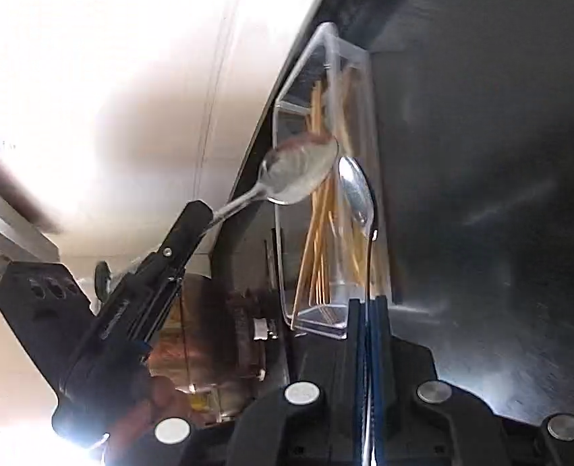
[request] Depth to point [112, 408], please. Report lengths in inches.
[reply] About 9.5 inches.
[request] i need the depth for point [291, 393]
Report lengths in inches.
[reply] About 3.2 inches.
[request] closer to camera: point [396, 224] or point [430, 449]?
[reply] Point [430, 449].
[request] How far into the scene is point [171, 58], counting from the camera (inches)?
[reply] About 17.3 inches.
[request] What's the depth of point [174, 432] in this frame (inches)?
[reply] About 2.8 inches.
